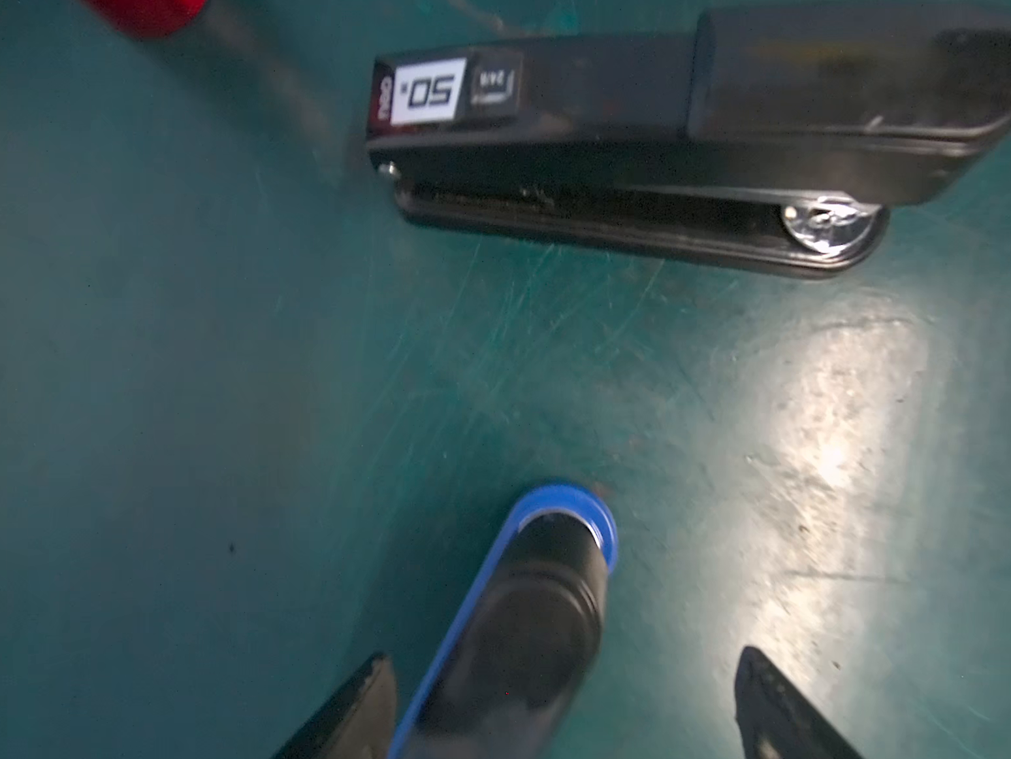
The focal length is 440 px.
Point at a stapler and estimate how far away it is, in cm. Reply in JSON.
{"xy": [738, 143], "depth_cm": 9.3}
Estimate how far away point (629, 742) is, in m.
0.147
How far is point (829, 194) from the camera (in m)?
0.102
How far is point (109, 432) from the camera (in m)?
0.153
